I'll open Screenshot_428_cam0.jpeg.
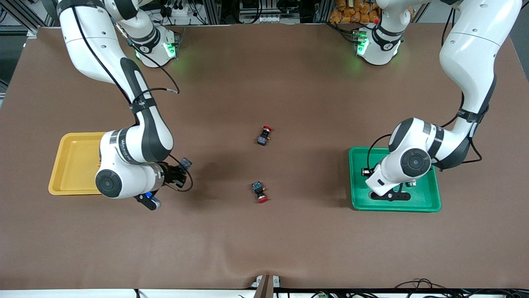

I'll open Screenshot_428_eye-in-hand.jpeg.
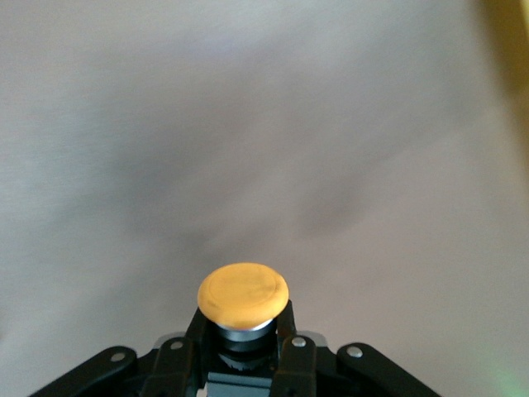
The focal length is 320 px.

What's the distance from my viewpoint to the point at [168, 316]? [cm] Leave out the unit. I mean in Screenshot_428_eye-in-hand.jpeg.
28.7
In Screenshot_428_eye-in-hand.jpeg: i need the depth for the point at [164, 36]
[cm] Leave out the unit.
18.5
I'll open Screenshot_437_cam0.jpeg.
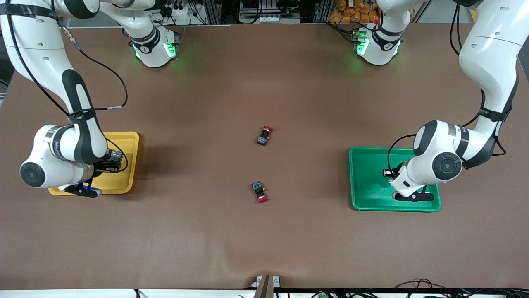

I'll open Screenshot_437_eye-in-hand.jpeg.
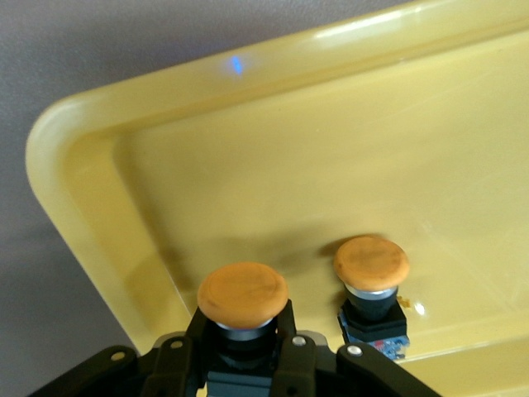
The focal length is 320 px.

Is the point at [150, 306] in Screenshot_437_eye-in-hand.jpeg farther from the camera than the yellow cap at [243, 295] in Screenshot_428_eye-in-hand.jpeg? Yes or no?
yes
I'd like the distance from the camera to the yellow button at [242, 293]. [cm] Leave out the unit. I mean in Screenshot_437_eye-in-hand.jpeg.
13.2
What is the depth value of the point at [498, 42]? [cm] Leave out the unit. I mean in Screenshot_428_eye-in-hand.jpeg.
20.2
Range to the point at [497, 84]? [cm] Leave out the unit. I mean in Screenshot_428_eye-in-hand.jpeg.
21.5
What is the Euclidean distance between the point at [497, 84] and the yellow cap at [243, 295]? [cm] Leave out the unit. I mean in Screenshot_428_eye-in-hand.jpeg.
22.0
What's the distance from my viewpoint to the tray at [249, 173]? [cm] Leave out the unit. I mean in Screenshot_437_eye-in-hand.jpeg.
16.5
